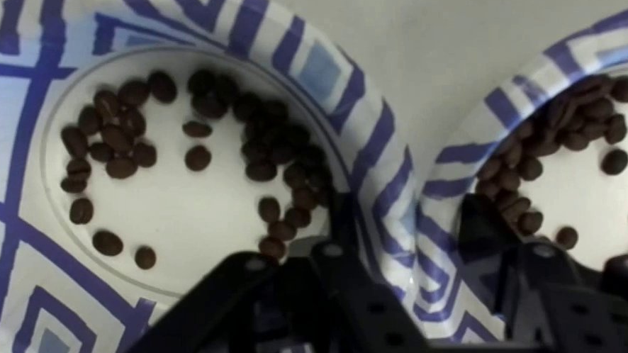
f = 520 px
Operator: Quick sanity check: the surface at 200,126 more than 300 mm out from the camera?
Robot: no
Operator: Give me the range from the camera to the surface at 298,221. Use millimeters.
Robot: 182
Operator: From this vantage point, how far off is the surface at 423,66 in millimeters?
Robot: 163
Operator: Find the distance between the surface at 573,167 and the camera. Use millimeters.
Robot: 174
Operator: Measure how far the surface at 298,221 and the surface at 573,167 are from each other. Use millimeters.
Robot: 94
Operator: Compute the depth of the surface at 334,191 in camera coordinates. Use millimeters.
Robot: 172
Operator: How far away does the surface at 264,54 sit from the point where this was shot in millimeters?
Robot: 134
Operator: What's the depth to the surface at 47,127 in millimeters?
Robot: 171
